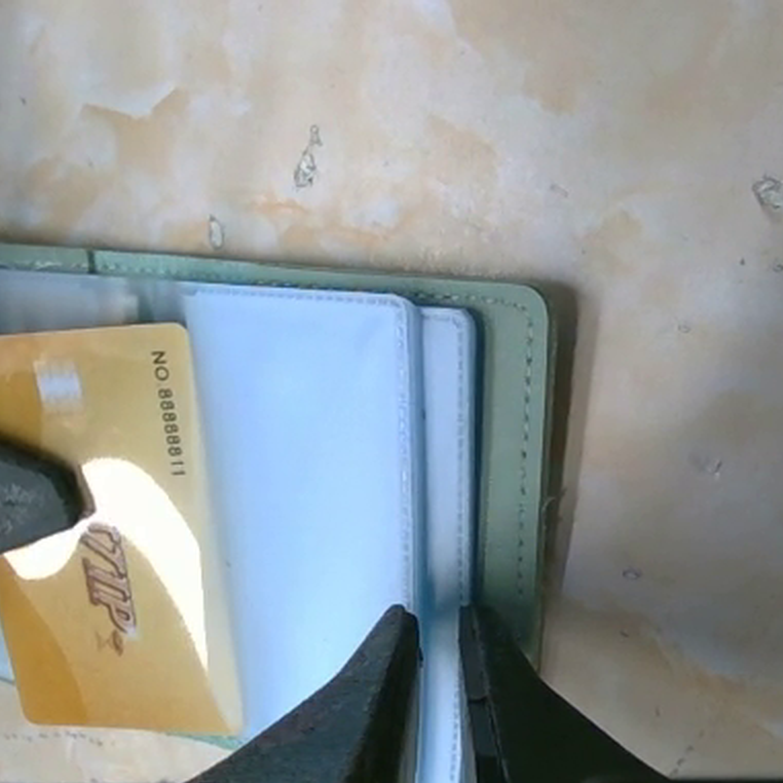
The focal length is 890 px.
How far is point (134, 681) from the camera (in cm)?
19.0
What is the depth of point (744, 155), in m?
0.121
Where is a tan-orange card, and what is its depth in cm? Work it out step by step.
Position in the image: (109, 601)
Opposite edges: (53, 334), (112, 726)
Apparent span = √((112 − 53)² + (726 − 334)²) = 396 px
Physical span ≈ 8.6 cm
Depth = focal length × physical span ÷ apparent span = 890 × 8.6 ÷ 396 = 19.3 cm
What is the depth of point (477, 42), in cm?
13.5
